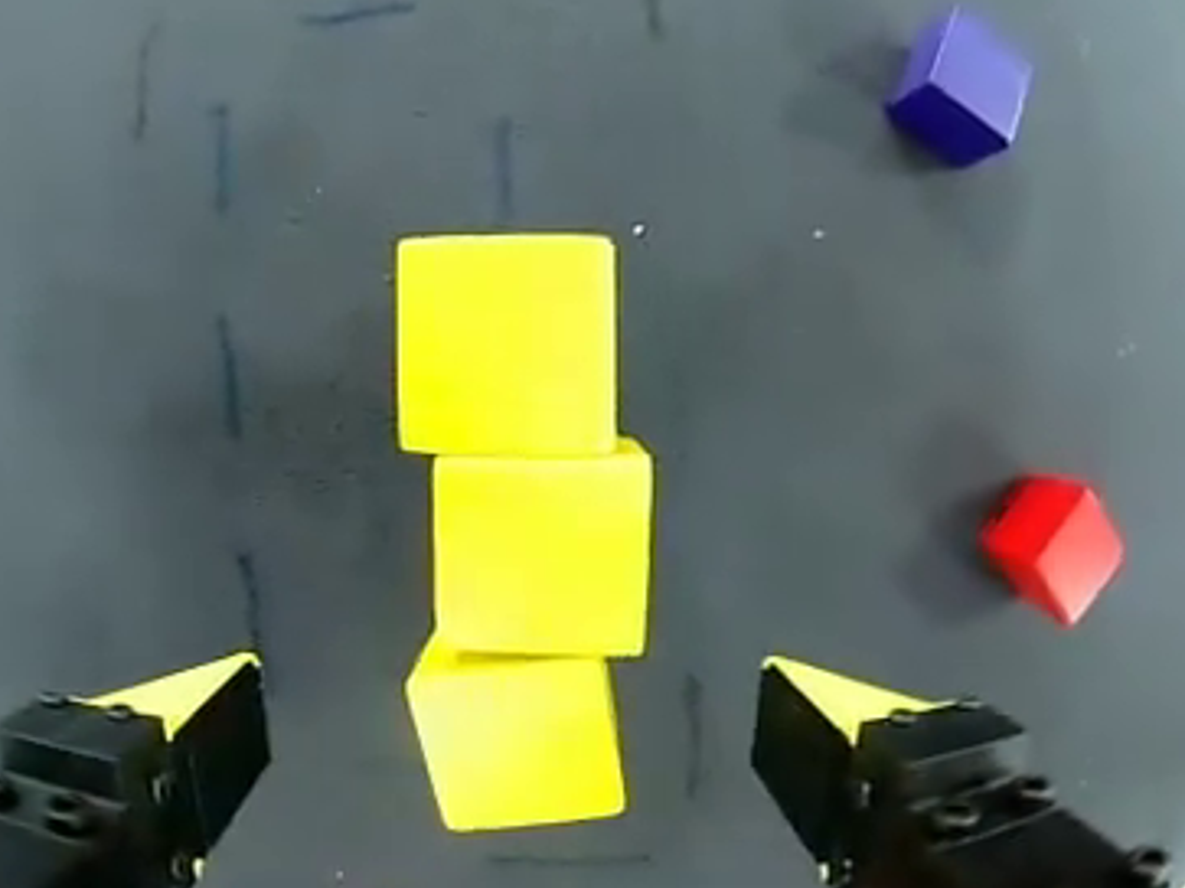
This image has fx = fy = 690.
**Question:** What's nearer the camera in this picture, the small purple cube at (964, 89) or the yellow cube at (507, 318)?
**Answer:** yellow cube

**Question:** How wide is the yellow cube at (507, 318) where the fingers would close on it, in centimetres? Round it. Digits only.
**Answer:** 3

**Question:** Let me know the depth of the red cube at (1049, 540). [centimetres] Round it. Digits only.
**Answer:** 14

